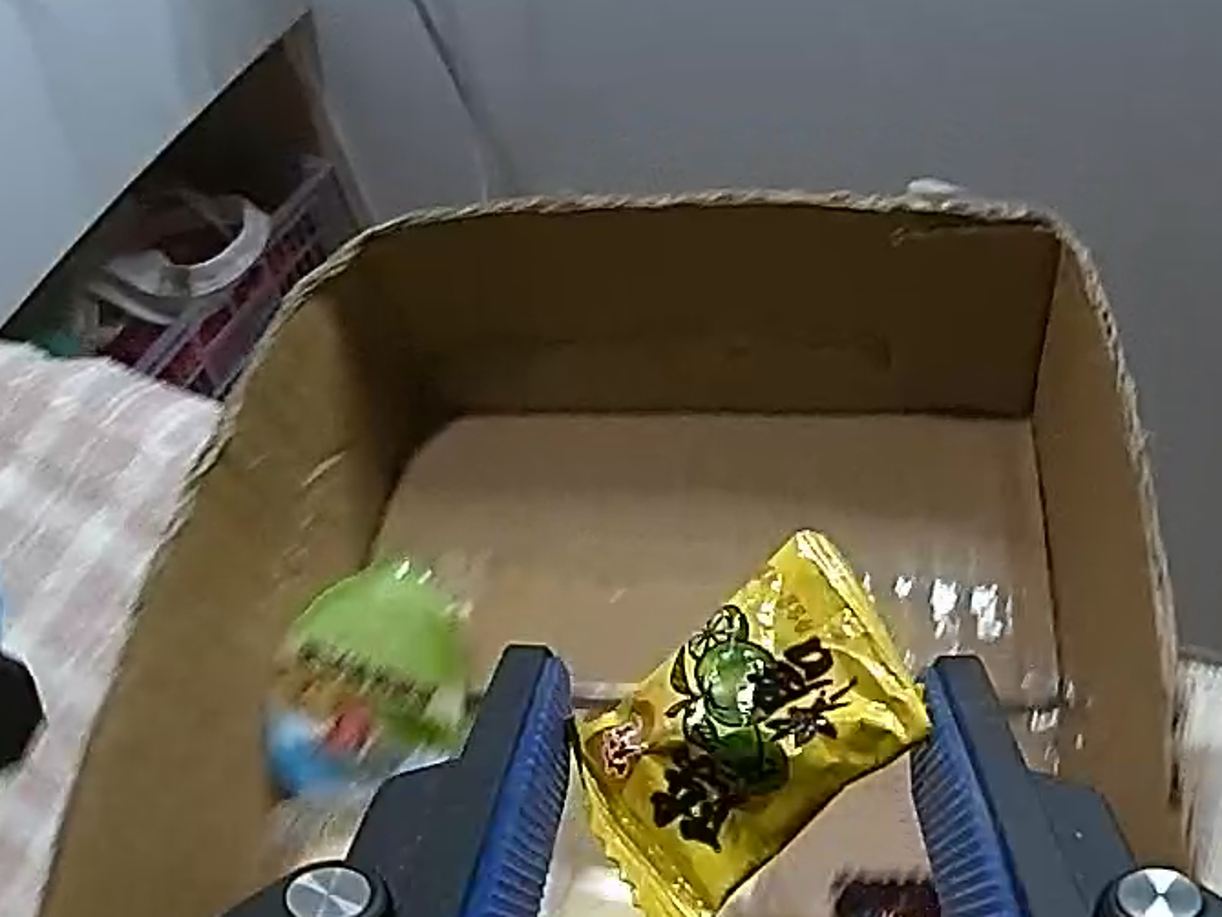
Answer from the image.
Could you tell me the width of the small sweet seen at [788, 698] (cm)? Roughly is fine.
2 centimeters
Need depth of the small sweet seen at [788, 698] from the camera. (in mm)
115 millimeters
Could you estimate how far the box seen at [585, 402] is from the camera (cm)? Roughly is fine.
27 centimeters
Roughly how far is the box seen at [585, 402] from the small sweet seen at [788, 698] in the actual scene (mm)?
165 millimeters
